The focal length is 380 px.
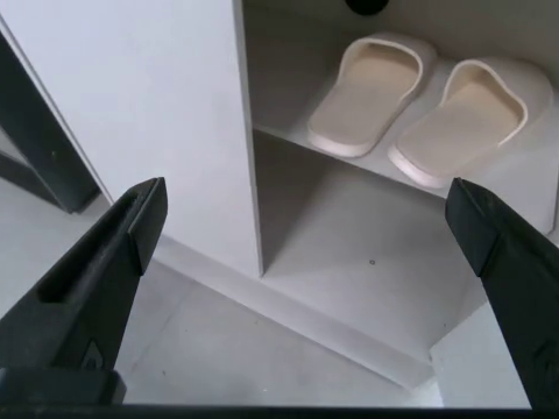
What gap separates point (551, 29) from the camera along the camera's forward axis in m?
0.381

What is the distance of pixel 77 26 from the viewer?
261mm

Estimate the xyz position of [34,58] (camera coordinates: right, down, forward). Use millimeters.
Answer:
(-197, -122, 306)

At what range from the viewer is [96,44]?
272 millimetres

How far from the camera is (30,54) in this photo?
30.1cm

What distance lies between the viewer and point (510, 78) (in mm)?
337

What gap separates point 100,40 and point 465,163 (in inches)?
12.23

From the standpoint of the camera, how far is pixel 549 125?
0.372 m

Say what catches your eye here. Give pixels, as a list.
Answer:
- cream foam slippers [379, 91]

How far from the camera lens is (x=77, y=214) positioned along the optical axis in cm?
67.4

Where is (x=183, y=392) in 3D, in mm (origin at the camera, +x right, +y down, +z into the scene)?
(-132, 253, 524)

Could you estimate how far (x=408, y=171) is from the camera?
1.128 ft
